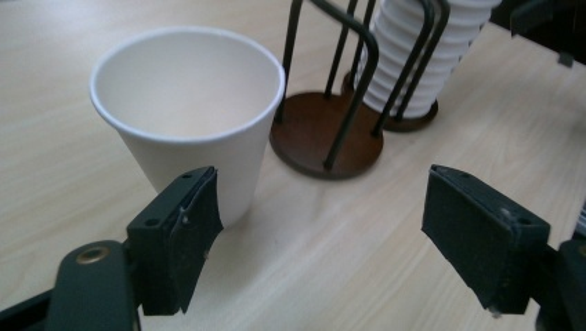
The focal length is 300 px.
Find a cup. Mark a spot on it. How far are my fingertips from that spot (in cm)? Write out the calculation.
Where the fingertips would meet: at (320, 182), depth ≈ 11.2 cm
Cup: at (188, 83), depth ≈ 18.4 cm
Forward = object depth - fingertip depth = 18.4 - 11.2 = 7.2 cm
Right of the fingertips ≈ -7.4 cm
Down from the fingertips ≈ -5.7 cm
Distance = sqrt(forward^2 + right^2 + down^2) = sqrt(7.2^2 + (-7.4)^2 + (-5.7)^2) = 11.8 cm
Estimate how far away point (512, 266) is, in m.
0.062
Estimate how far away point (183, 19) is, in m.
0.381
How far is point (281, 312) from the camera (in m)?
0.182
